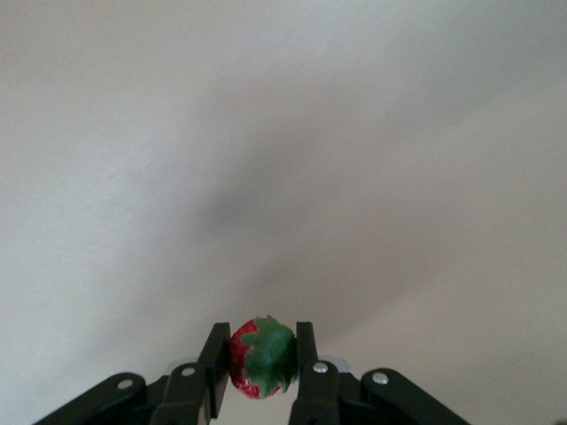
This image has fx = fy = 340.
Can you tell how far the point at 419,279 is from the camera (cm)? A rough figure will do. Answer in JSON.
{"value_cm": 36}
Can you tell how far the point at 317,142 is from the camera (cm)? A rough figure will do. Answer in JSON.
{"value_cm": 30}
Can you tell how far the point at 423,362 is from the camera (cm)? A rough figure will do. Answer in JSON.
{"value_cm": 41}
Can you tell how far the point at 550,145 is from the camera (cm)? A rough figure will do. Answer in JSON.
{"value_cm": 29}
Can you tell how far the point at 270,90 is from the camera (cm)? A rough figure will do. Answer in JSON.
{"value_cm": 28}
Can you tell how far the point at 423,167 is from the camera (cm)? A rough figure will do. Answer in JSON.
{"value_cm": 30}
